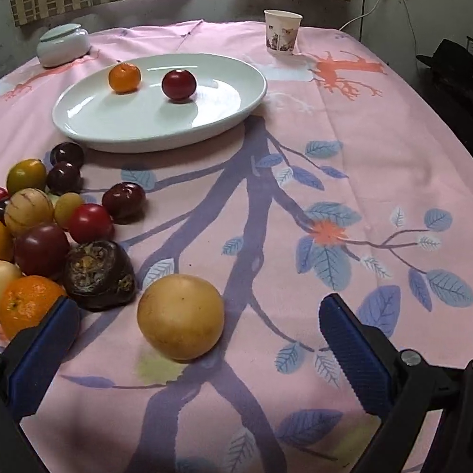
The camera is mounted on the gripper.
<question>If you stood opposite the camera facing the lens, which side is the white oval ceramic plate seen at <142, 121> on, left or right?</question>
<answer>Right</answer>
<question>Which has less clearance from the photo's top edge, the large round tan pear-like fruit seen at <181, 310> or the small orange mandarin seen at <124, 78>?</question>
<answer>The small orange mandarin</answer>
